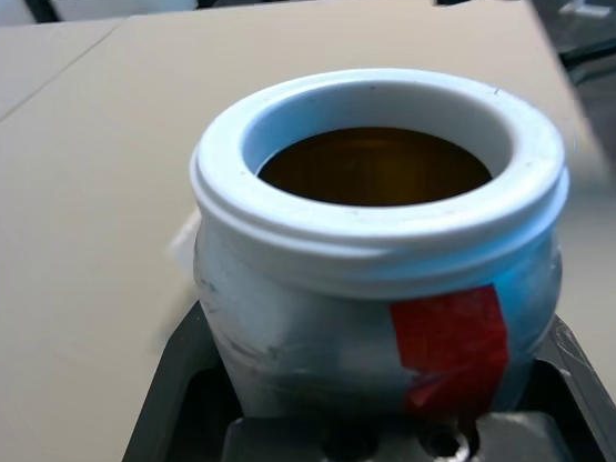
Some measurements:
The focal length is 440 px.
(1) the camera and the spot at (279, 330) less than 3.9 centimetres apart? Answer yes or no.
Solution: No
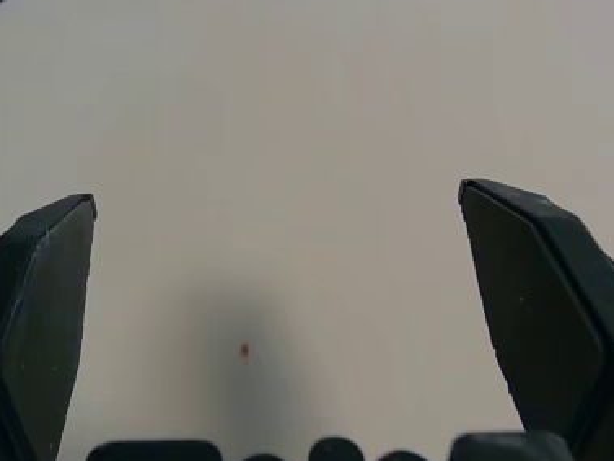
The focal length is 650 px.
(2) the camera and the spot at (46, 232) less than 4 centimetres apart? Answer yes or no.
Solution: No
